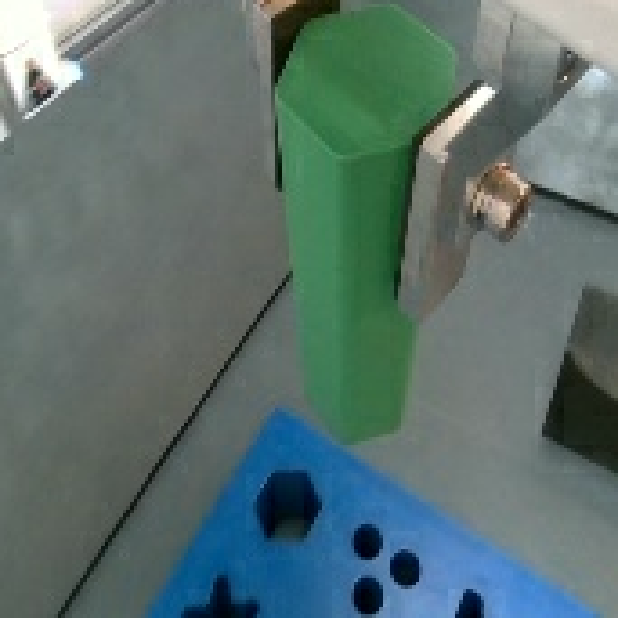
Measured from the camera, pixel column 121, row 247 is 0.45 m away.
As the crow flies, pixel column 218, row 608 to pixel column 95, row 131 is 0.29 m.
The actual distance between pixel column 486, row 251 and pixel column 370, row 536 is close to 0.28 m.
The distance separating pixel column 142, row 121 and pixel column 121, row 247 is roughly 0.09 m.
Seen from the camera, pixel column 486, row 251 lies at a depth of 0.55 m.
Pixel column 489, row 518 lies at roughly 0.40 m from the camera.
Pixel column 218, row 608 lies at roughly 0.35 m from the camera.
